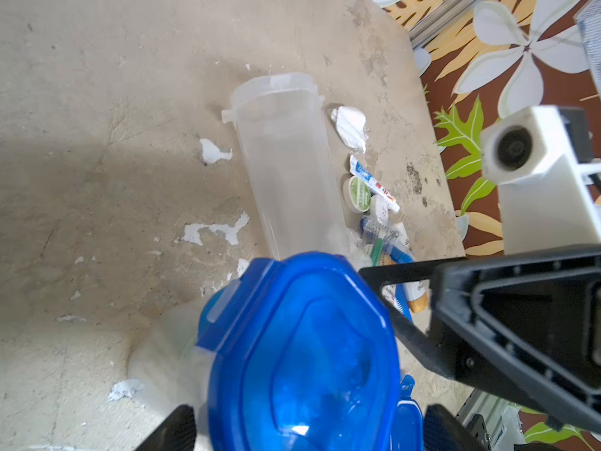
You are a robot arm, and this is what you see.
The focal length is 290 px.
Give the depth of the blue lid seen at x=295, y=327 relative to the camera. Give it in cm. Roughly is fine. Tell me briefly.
Roughly 10 centimetres.
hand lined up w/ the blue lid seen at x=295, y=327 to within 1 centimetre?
nope
